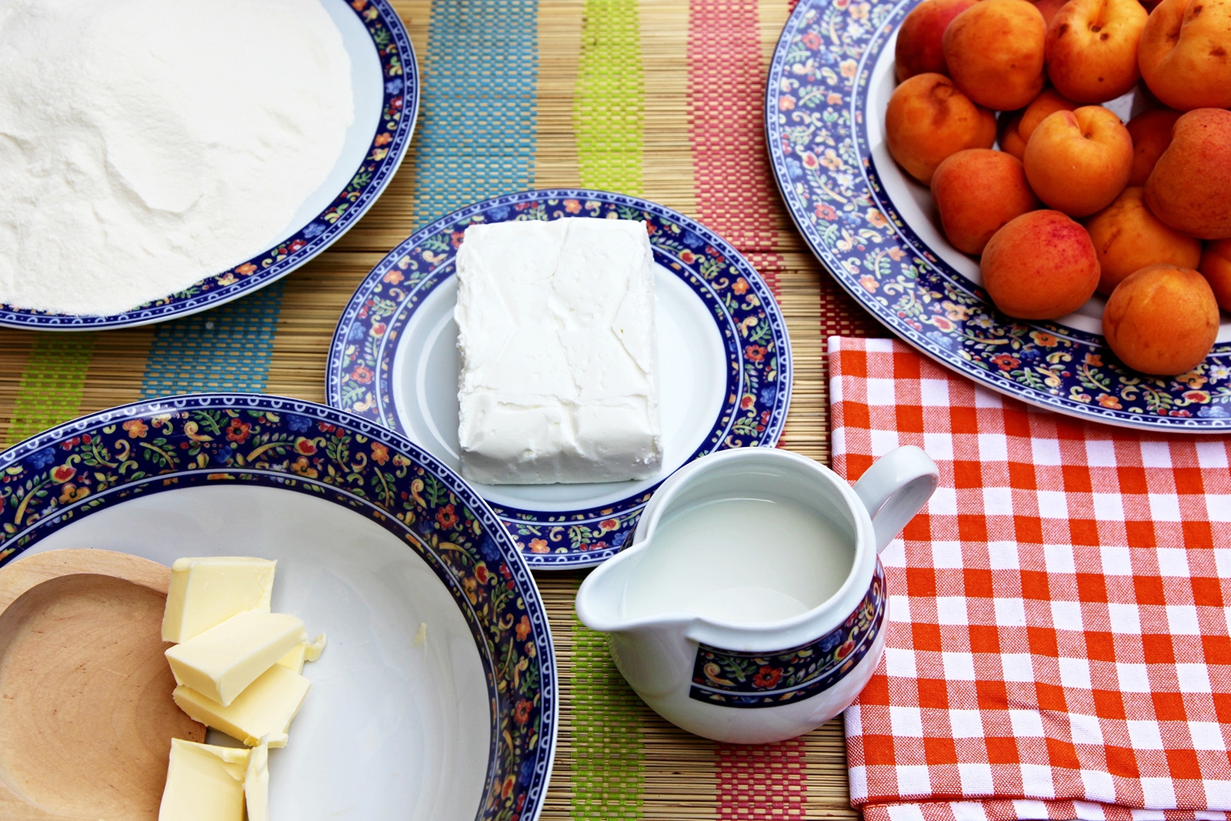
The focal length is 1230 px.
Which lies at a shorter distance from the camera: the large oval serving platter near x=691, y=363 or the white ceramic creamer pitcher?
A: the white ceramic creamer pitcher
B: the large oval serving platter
A
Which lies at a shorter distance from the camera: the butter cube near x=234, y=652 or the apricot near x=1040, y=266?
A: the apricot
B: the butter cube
B
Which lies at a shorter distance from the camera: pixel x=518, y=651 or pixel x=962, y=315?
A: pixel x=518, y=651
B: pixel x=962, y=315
A
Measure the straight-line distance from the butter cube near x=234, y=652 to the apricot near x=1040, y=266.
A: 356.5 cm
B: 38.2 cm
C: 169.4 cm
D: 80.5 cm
B
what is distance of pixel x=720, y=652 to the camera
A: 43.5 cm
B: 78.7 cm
A
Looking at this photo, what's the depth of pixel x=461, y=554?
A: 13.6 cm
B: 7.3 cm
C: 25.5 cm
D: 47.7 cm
D
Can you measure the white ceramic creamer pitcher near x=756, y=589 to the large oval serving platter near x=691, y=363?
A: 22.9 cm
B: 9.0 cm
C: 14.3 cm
C
